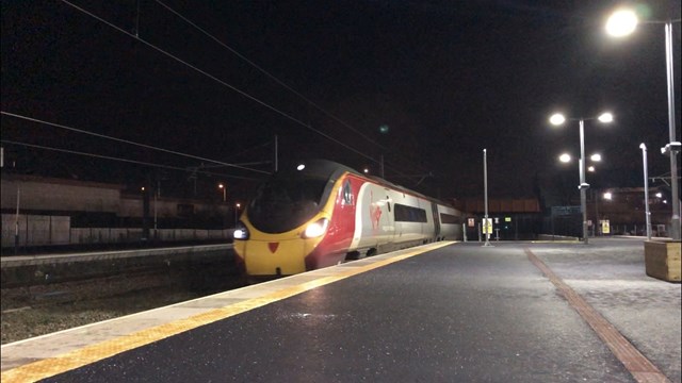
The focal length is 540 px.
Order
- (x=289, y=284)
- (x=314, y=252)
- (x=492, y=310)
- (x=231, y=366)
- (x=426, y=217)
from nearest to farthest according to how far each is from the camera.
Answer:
(x=231, y=366) → (x=492, y=310) → (x=289, y=284) → (x=314, y=252) → (x=426, y=217)

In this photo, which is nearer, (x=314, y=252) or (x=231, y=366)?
(x=231, y=366)

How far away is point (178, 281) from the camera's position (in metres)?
20.0

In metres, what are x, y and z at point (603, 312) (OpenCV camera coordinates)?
(3.48, 1.60, 7.14)

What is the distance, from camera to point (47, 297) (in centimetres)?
1575

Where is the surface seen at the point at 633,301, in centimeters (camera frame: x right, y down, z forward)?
(426, 161, 784)

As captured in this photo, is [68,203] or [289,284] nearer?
[289,284]

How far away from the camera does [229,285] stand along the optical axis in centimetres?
1861

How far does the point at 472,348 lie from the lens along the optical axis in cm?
545

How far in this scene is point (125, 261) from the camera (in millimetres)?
23688

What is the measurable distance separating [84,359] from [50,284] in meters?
14.6

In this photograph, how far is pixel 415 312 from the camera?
7.11 metres

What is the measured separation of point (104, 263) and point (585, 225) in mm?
21982

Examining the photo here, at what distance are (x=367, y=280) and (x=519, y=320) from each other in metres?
4.00

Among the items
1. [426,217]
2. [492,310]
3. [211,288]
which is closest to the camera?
[492,310]

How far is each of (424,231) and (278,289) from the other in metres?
21.3

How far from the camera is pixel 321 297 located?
832cm

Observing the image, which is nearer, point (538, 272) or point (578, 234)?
point (538, 272)

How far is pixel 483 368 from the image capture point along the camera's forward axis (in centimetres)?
485

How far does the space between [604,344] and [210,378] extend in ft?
13.0

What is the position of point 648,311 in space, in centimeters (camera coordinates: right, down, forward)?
(409, 160, 717)

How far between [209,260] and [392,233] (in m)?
11.5

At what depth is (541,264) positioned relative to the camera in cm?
1355
